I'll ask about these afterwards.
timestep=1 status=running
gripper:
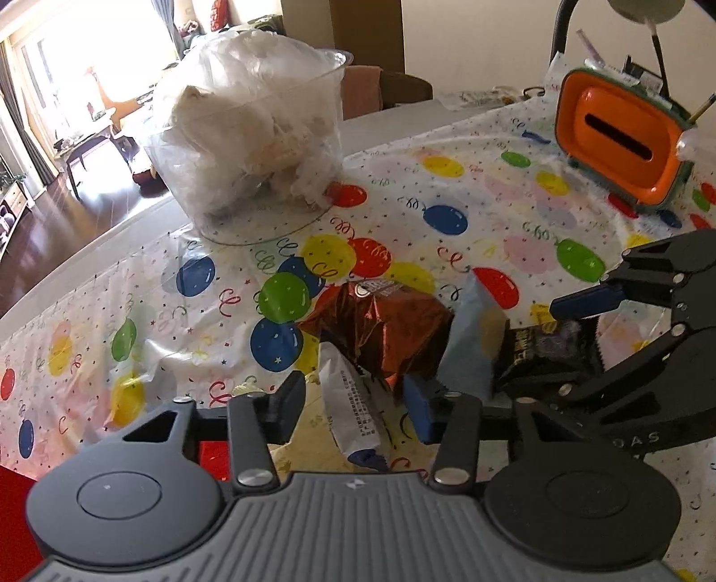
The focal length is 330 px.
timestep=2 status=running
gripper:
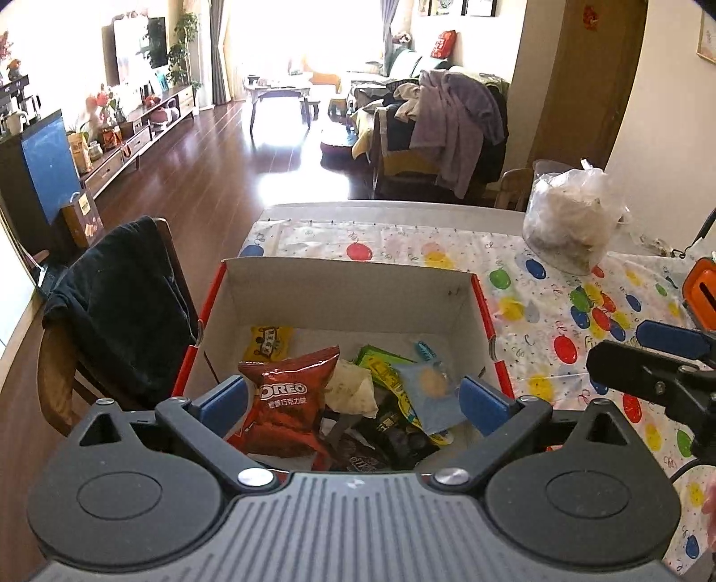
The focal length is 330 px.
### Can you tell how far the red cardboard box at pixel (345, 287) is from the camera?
368 millimeters

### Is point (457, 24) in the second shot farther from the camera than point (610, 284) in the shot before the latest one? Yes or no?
yes

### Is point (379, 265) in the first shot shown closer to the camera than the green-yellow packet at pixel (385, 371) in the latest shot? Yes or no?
yes

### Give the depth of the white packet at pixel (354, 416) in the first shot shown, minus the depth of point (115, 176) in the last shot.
-1809 millimeters

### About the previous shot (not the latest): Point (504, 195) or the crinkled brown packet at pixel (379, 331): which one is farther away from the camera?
point (504, 195)

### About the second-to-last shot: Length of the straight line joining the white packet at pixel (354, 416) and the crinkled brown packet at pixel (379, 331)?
49 millimeters

